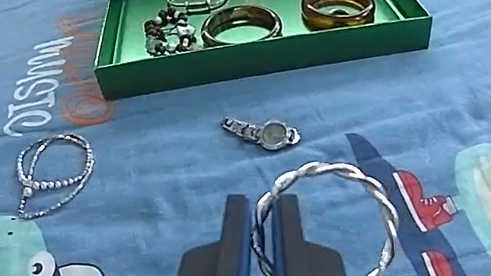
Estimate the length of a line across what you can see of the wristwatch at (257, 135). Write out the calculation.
Physical size ~ 5.4 cm
Endpoints: (228, 133), (301, 138)
Size in the image = sqrt((301 - 228)**2 + (138 - 133)**2) = 73 px
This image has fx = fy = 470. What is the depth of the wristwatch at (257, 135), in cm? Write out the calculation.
Distance = focal length * physical size / size in the image = 470 * 5.4 / 73 = 34.8 cm
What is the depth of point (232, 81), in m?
0.397
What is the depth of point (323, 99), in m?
0.371
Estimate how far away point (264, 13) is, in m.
0.462
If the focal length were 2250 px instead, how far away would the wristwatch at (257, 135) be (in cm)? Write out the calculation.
Distance = focal length * physical size / size in the image = 2250 * 5.4 / 73 = 166.4 cm
